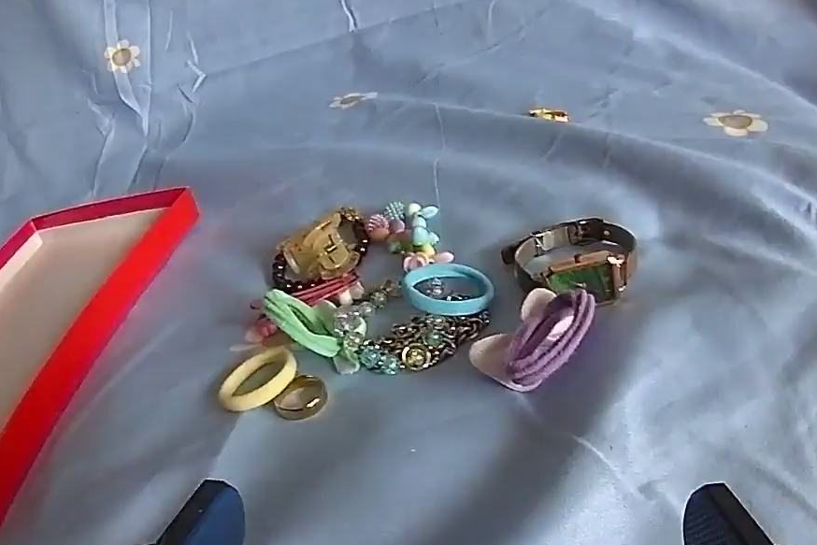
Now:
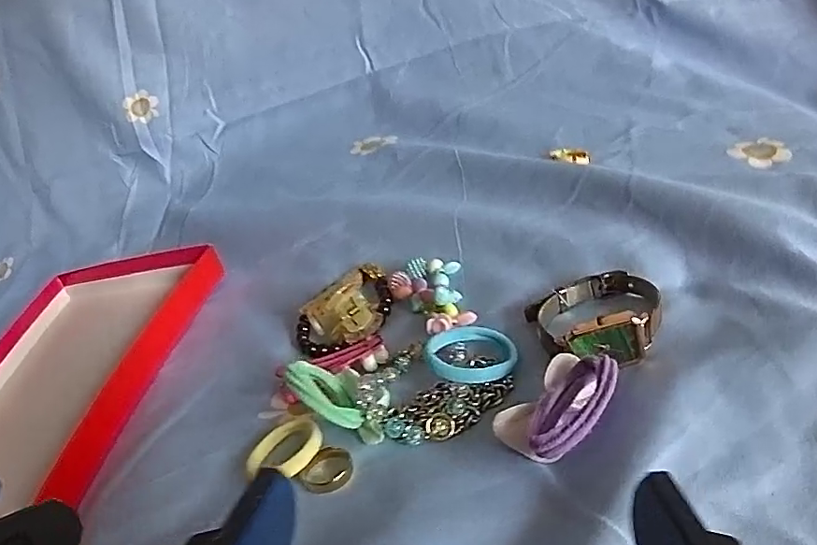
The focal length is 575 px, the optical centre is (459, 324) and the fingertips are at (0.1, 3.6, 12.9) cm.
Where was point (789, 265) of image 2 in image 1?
[761, 222]
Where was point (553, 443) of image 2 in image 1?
[530, 370]
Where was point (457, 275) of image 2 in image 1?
[434, 218]
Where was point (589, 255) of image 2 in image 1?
[566, 203]
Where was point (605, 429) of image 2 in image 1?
[581, 359]
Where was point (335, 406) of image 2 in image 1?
[312, 333]
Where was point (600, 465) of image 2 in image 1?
[576, 392]
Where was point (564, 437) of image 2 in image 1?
[541, 364]
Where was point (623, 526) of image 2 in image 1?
[600, 449]
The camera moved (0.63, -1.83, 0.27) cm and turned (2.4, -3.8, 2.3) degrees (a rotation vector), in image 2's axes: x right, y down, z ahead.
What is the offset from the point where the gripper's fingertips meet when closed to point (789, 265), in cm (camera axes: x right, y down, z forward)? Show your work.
Match in image 1: (761, 222)
Lens distortion: too large to triangulate
Depth by eye ~ 24.4 cm
Right of the camera ~ 15.9 cm
Down from the camera ~ -2.8 cm
Offset = (right, down, depth) - fingertips = (15.9, -2.8, 24.4) - (0.1, 3.6, 12.9) = (15.8, -6.4, 11.5) cm
Between the fingers? no
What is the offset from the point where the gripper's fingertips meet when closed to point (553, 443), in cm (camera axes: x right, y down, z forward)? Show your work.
Match in image 1: (530, 370)
Lens distortion: small
Corrected for the turn = (530, 370) rotated by (-2.4, 3.8, -2.3) degrees = (572, 391)
Parallax in y = 391 - 443 = -52 px
Pixels from centre = 391 - 324 = 67 px
Depth = (focal length * move down - pixels from centre * move ahead) / parallax = (575 * (-1.83) - 67 * 0.27) / (-52) = (-1052.25 - 18.09) / (-52) = -1070.34 / (-52) = 20.6 cm
Right of the camera = (x - centre x) * depth / focal length = (553 - 459) * 20.6 / 575 = 3.4 cm
Down from the camera = (y - centre y) * depth / focal length = (443 - 324) * 20.6 / 575 = 4.3 cm
Offset = (right, down, depth) - fingertips = (3.4, 4.3, 20.6) - (0.1, 3.6, 12.9) = (3.3, 0.7, 7.7) cm
Between the fingers? no
